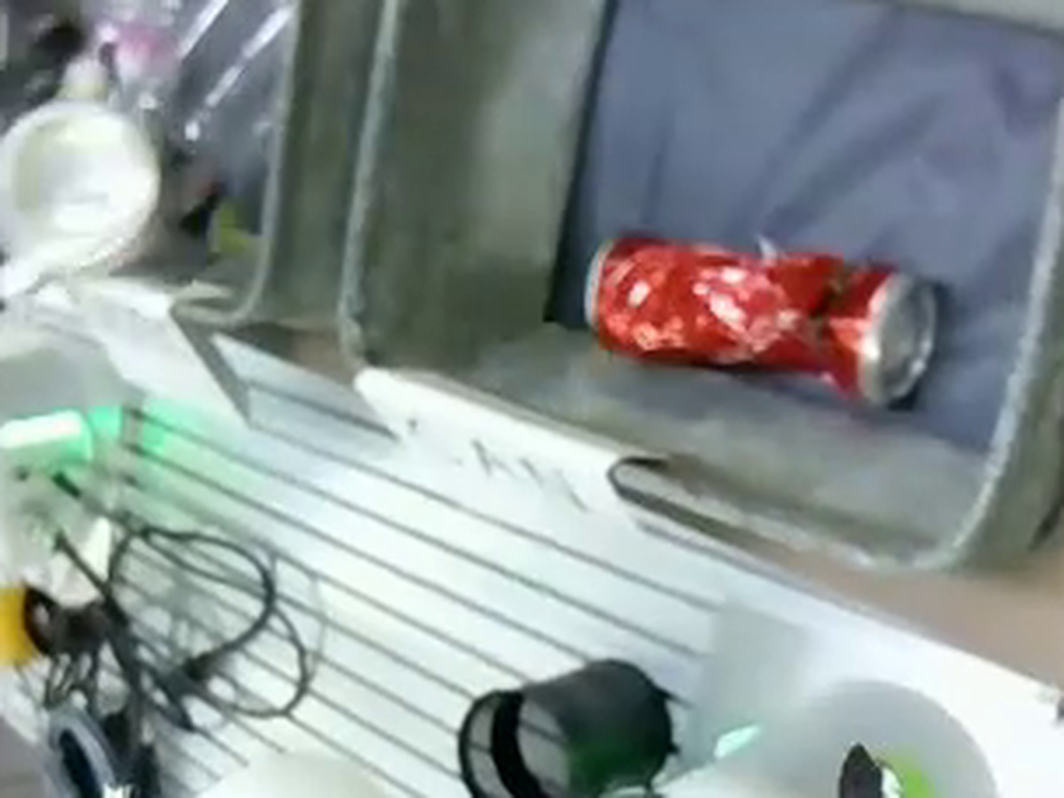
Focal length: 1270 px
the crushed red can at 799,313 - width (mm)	43
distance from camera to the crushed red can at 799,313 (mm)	457
